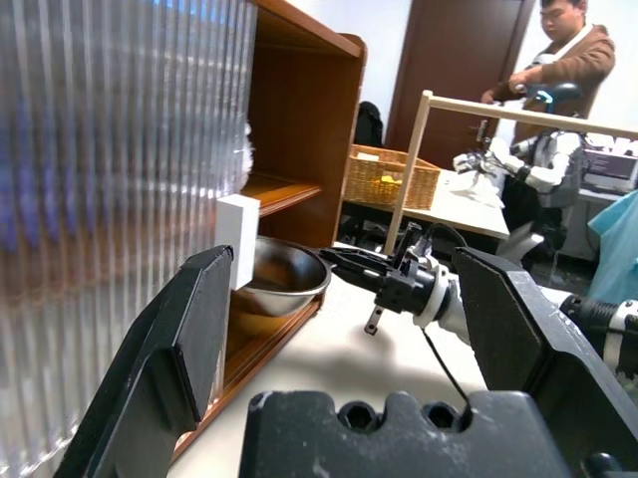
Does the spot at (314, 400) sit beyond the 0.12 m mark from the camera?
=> No.
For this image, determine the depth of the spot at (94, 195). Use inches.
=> 6.8 in.
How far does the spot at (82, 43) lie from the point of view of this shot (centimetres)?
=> 15.1 cm.
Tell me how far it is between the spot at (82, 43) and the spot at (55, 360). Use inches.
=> 5.4 in.
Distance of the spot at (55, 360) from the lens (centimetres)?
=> 17.8 cm.
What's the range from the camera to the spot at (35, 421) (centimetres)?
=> 17.6 cm.
